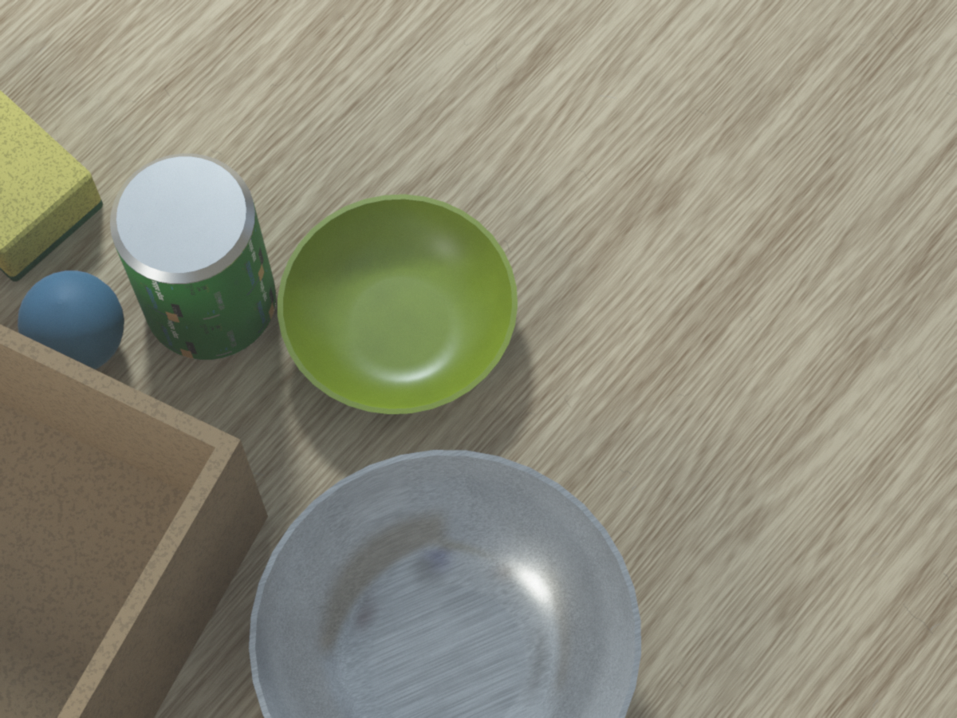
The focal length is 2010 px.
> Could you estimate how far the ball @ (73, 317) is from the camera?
1.062 m
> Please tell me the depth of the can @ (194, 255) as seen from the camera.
1.014 m
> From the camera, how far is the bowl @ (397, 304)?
1.118 m
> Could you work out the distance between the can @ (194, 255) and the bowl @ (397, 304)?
0.145 m
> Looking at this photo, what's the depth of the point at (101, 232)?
1.142 m
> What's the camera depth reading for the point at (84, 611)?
1.055 m
